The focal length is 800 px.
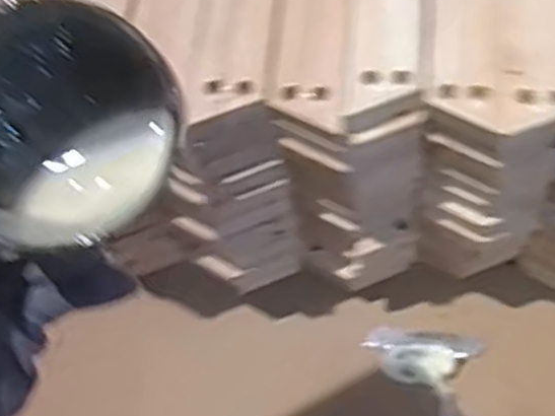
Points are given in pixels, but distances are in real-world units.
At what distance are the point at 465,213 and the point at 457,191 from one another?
25 millimetres

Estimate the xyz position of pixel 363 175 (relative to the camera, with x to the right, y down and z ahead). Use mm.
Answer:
(56, -21, 514)

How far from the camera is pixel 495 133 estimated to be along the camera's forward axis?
0.44 m

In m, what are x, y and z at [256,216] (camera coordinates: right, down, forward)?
(-0.013, 0.005, 0.566)

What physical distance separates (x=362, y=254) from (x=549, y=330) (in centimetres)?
19.1

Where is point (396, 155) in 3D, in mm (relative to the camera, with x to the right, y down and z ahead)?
(76, -33, 501)

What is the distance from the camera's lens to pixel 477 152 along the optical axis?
0.48 metres

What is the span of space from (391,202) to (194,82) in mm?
168

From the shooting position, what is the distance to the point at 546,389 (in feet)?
2.11

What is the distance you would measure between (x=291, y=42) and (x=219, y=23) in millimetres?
47

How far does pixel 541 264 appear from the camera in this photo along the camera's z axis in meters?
0.64

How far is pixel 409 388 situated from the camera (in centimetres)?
65.0

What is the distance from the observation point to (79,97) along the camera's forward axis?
0.31 m

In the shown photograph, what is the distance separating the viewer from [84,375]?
0.73 m

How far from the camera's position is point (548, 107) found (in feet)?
1.44

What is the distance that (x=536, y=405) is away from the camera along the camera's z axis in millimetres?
641

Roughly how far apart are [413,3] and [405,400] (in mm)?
326

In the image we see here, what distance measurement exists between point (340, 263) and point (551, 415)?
8.19 inches
